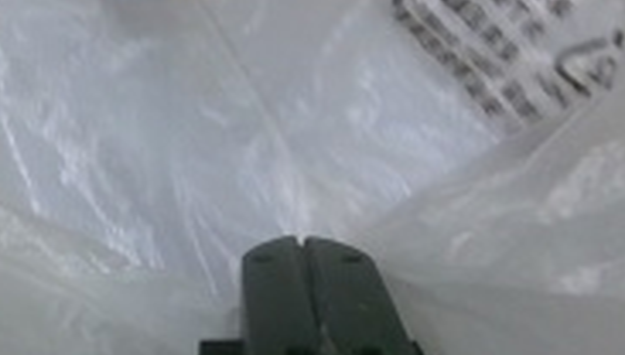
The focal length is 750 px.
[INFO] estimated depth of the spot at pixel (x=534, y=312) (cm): 12.4
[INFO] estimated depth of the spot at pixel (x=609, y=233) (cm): 12.5
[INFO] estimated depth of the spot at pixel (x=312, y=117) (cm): 13.9
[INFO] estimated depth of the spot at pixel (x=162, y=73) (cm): 14.7
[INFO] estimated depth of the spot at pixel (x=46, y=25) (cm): 15.1
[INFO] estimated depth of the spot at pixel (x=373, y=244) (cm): 12.9
